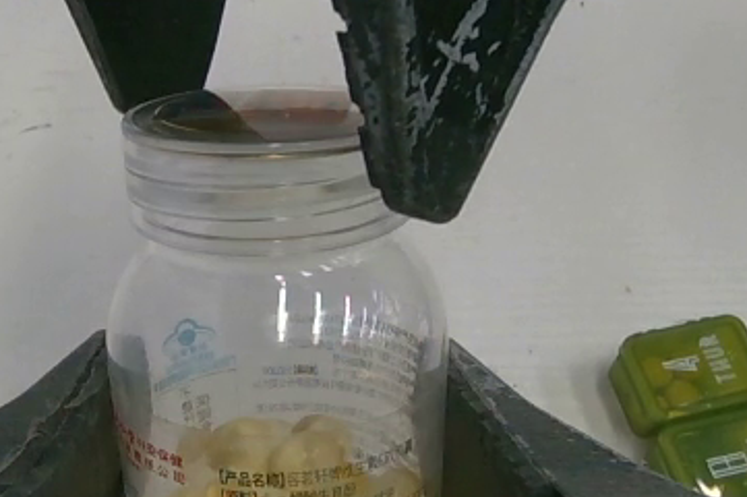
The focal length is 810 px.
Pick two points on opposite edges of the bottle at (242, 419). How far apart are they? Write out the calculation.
Actual span ≈ 4.7 cm
Edge pixels: (116, 419), (443, 419)
Span in the image = 443 − 116 = 327 px
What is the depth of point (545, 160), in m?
0.315
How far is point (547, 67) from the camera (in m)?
0.338
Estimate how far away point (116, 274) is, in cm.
30.0
